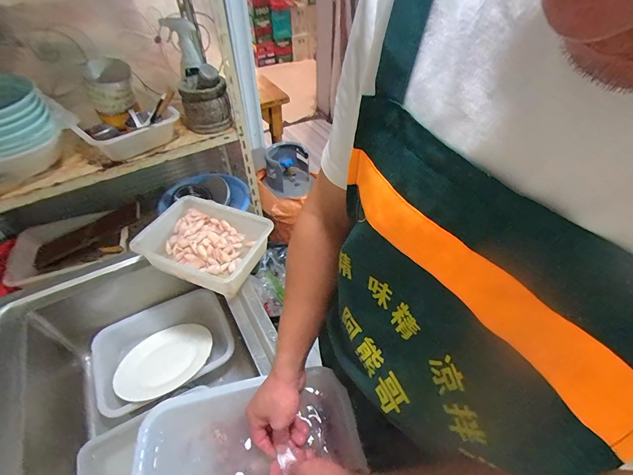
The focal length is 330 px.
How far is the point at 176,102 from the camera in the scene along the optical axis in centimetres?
106.5

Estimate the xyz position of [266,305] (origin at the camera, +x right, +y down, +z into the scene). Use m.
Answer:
(-0.193, 0.264, 1.264)

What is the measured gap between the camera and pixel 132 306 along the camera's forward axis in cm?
88.4

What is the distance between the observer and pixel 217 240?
0.836 metres

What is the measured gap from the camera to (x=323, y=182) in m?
0.416

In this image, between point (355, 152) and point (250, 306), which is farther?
point (250, 306)

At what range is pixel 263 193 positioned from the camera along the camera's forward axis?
148.6cm

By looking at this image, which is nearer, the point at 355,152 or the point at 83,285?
the point at 355,152

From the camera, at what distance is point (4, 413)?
70.3 centimetres

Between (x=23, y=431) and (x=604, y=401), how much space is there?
3.393 feet

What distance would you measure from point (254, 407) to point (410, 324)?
12.11 inches

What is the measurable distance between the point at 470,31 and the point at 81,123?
0.988 m

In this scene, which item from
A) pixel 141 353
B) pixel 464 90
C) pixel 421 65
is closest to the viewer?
pixel 464 90

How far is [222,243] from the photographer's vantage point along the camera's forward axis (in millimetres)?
838

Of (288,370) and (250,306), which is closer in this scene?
(288,370)

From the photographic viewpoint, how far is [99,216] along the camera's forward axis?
1130mm

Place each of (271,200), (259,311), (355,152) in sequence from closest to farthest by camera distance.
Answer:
(355,152) → (259,311) → (271,200)

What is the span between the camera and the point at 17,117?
0.697 m

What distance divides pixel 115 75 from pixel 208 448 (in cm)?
107.3

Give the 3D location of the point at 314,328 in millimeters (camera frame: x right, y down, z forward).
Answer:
(-2, 132, 476)

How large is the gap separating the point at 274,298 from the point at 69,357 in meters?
0.654

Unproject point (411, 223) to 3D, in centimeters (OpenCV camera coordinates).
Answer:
(7.3, -1.0, 24.9)

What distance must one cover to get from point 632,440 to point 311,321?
0.341 meters
